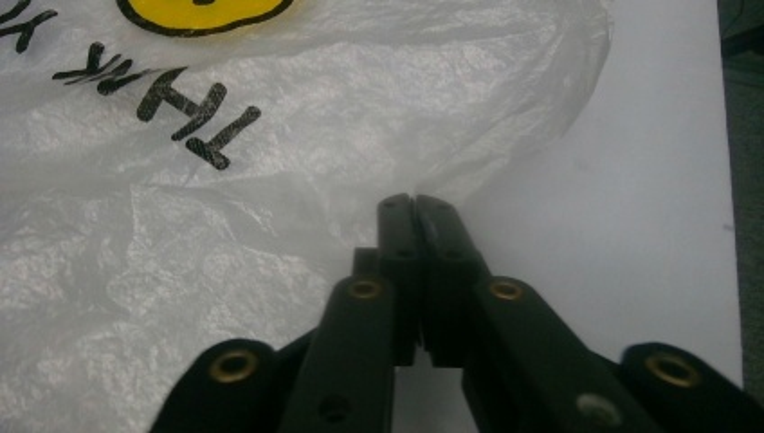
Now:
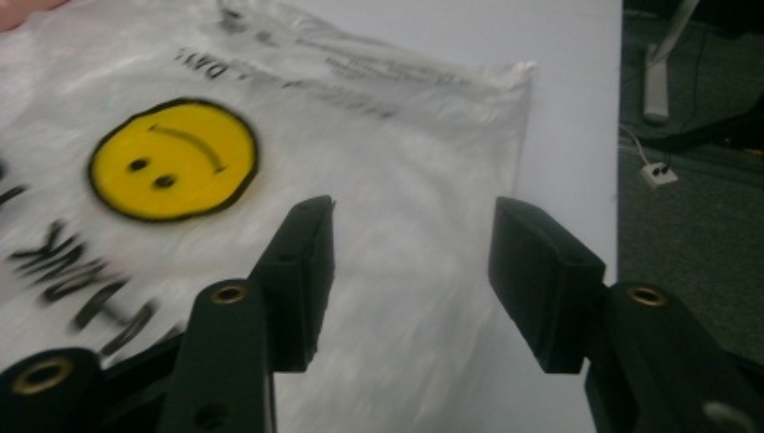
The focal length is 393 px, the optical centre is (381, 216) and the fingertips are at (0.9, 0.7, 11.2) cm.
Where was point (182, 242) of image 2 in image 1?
[234, 49]
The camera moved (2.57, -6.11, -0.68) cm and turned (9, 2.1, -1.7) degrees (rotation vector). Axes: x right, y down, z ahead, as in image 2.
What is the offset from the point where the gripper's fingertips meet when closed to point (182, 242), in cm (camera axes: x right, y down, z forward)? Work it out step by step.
Match in image 1: (234, 49)
Lens distortion: small
Corrected for the turn = (234, 49) rotated by (-9, -2.1, 1.7) degrees = (230, 112)
Disparity in y = 112 − 242 = -130 px
Pixels from centre = 112 − 216 = -104 px
Depth = (focal length × move down − pixels from centre × move ahead) ÷ disparity = (393 × (-6.11) − (-104) × (-0.68)) ÷ (-130) = (-2401.23 − 70.72) ÷ (-130) = -2471.95 ÷ (-130) = 19.0 cm
Right of the camera = (x − centre x) × depth ÷ focal length = (182 − 381) × 19.0 ÷ 393 = -9.6 cm
Down from the camera = (y − centre y) × depth ÷ focal length = (242 − 216) × 19.0 ÷ 393 = 1.3 cm
From the fingertips = (right, down, depth) − fingertips = (-9.6, 1.3, 19.0) − (0.9, 0.7, 11.2) = (-10.5, 0.6, 7.8) cm
Between the fingers? no
